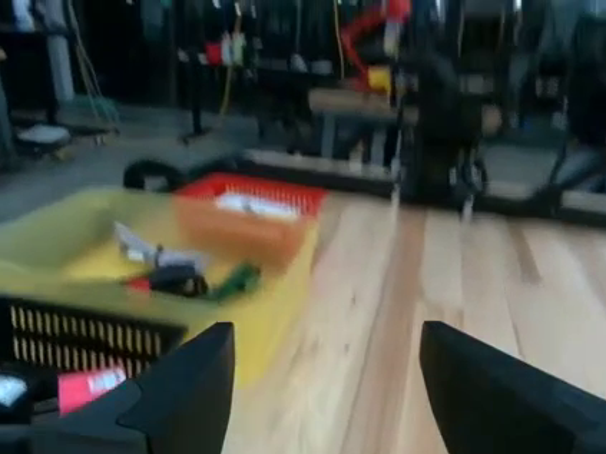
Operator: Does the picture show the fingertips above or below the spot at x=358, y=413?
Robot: Above
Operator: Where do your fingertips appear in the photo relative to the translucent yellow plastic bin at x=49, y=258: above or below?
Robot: Below
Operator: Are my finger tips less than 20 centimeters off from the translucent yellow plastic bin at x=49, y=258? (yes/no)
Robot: No
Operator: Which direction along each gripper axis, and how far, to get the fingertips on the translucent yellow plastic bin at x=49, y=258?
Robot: 24.1 centimeters left, 9.2 centimeters down and 32.0 centimeters forward
